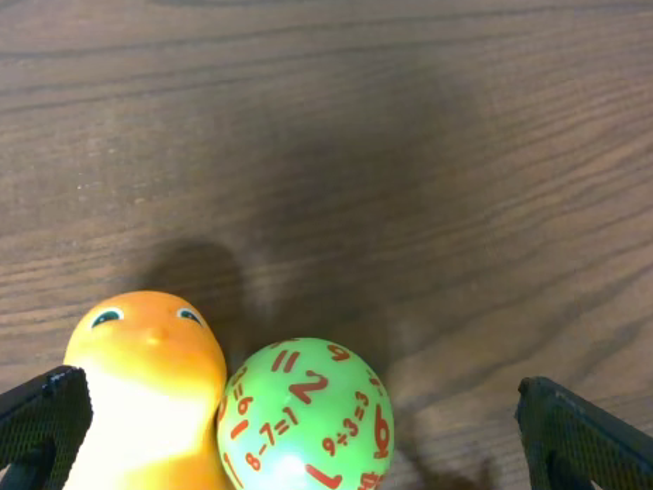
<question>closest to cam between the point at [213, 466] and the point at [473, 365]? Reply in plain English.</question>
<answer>Checking the point at [213, 466] against the point at [473, 365], the one with less depth is the point at [213, 466].</answer>
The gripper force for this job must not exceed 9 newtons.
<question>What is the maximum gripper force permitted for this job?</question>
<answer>The maximum permitted gripper force is 9 newtons.</answer>
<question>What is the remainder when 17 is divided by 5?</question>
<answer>The remainder is 2.</answer>
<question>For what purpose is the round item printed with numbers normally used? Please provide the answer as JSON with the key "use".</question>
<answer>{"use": "playing and practising arithmetic"}</answer>
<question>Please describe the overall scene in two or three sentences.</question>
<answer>An orange toy with a face and a green ball printed with red numbers and sums sit side by side on a brown surface with a wood grain. Dark gripper fingers appear at the left and right edges of the view. The rest of the surface is clear, apart from some shadows.</answer>
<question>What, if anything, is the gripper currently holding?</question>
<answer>Nothing is being held.</answer>
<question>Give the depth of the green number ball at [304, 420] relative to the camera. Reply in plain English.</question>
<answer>The green number ball at [304, 420] has a depth from the camera of 14.6 centimeters.</answer>
